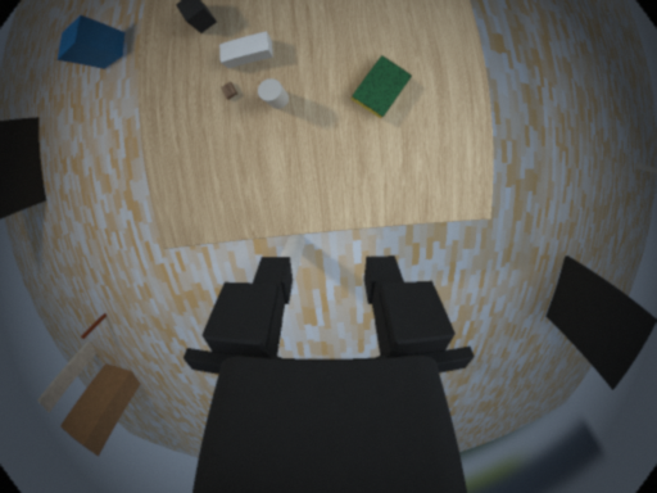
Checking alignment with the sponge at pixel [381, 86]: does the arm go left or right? right
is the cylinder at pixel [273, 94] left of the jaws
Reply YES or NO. YES
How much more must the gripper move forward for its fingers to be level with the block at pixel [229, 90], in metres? 0.346 metres
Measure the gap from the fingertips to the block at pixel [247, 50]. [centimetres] 40.6 centimetres
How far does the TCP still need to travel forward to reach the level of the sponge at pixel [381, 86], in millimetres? 328 millimetres
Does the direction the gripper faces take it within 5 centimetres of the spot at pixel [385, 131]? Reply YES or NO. NO
